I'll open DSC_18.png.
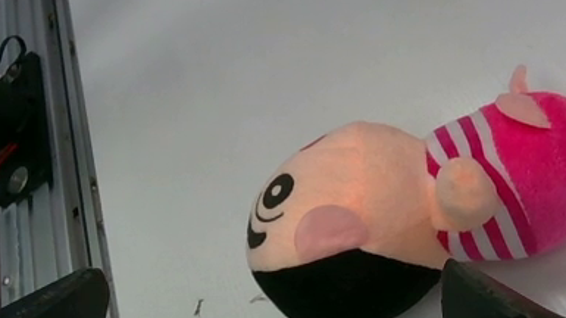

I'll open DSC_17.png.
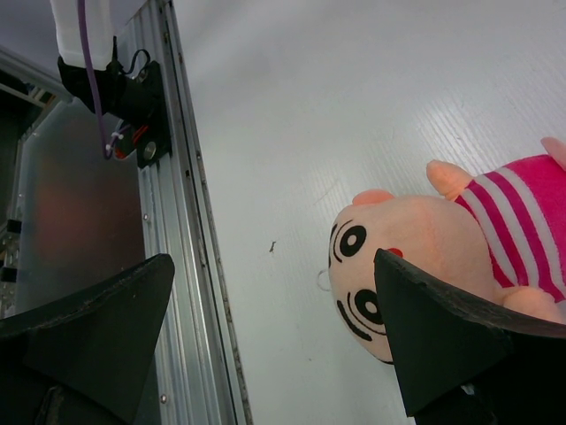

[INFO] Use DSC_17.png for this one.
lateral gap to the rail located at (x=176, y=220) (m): left by 0.14
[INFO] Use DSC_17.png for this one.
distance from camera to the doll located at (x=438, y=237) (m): 0.19
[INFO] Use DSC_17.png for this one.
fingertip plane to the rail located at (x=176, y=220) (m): 0.21
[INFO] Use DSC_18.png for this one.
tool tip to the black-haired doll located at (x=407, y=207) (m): 0.12
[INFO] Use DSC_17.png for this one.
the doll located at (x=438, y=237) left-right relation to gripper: right
